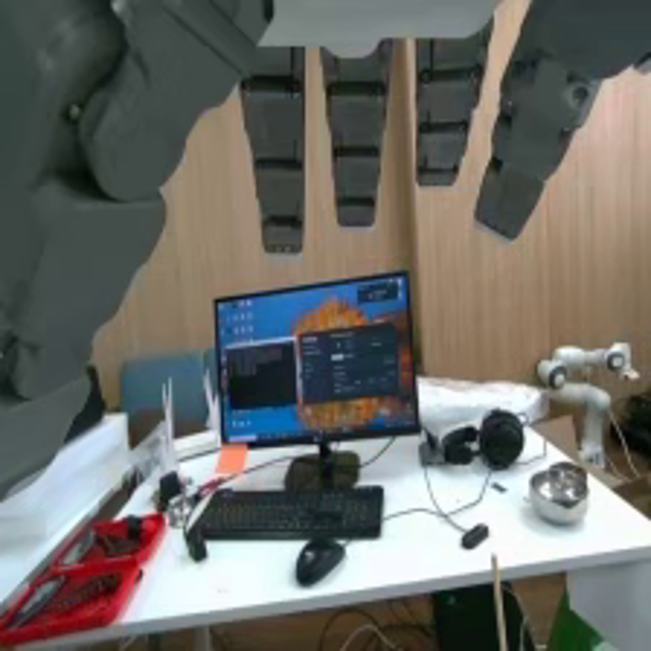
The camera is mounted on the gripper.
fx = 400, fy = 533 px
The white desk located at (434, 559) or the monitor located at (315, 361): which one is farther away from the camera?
The monitor is the more distant one.
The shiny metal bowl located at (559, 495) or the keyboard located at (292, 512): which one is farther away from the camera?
The keyboard is the more distant one.
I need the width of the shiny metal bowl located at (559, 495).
My estimate is 11.4 centimeters.
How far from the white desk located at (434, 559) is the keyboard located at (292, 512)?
Just about 33.6 centimeters.
